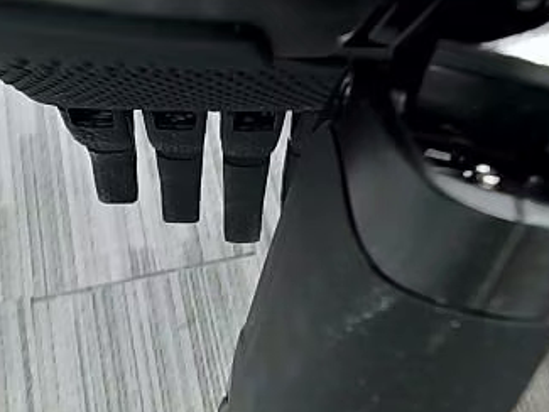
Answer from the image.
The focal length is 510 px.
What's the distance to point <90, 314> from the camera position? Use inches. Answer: I'd estimate 26.8 inches.
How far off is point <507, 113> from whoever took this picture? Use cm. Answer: Around 5.6 centimetres.
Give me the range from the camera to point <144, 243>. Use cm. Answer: It's about 71.8 centimetres away.
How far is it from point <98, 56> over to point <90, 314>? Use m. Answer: It's about 0.679 metres.
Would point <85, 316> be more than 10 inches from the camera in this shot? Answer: Yes
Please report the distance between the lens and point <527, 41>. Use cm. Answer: I'd estimate 5.5 centimetres.
